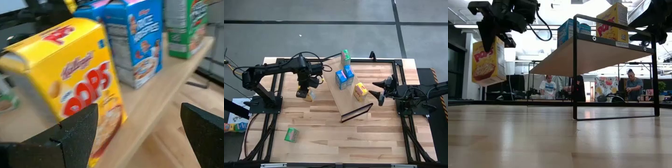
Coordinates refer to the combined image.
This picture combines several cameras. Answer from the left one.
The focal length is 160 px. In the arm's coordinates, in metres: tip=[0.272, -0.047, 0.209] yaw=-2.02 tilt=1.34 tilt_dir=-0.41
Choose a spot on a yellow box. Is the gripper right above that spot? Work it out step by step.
Yellow box: at (80, 82)
Where the gripper would land: (151, 166)
Error right in the image ≈ -0.047 m
Error up in the image ≈ 0.025 m
Image right, in the arm's axes = (cos(yaw), sin(yaw)) = (cos(-2.02), sin(-2.02)) = (-0.434, -0.901)
Image up, in the arm's axes = (-sin(yaw), cos(yaw)) = (0.901, -0.434)
Move = error right · image right + error up · image up = -0.047 · (-0.434, -0.901) + 0.025 · (0.901, -0.434) = (0.043, 0.031) m
New position = tip + move = (0.272, -0.047) + (0.043, 0.031) = (0.315, -0.016) m
Distance to move = √(0.043² + 0.031²) = 0.053 m
Lined up (within 0.02 m)? 0.053 ≥ 0.02, so no
